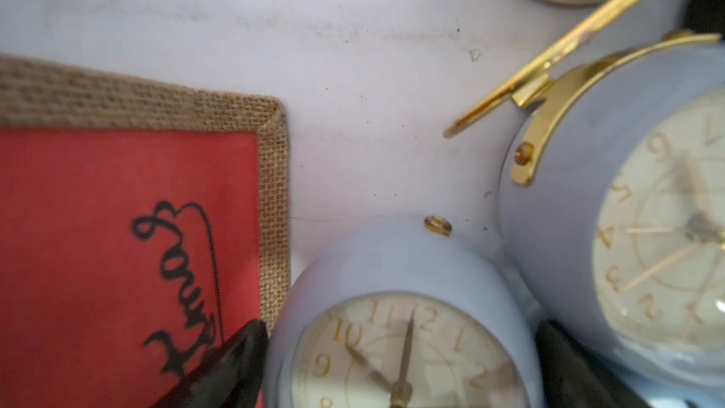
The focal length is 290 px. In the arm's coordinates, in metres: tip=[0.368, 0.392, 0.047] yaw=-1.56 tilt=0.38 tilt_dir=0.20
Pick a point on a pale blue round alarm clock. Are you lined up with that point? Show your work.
Pale blue round alarm clock: pixel (398, 374)
Spot straight below the gripper: (401, 339)
Offset right in the picture ≈ 0.001 m
Offset up in the picture ≈ 0.000 m
Picture right, in the arm's axes = (cos(yaw), sin(yaw)) = (cos(-1.56), sin(-1.56)) = (0.011, -1.000)
Picture up, in the arm's axes = (-sin(yaw), cos(yaw)) = (1.000, 0.011)
Move = offset right × picture right + offset up × picture up = 0.001 × (0.011, -1.000) + 0.000 × (1.000, 0.011) = (0.000, -0.001) m
Target = tip + move = (0.368, 0.392) + (0.000, -0.001) = (0.368, 0.391) m
Distance to move = √(0.000² + (-0.001)²) = 0.001 m
Lined up (within 0.02 m)? 0.001 < 0.02, so yes
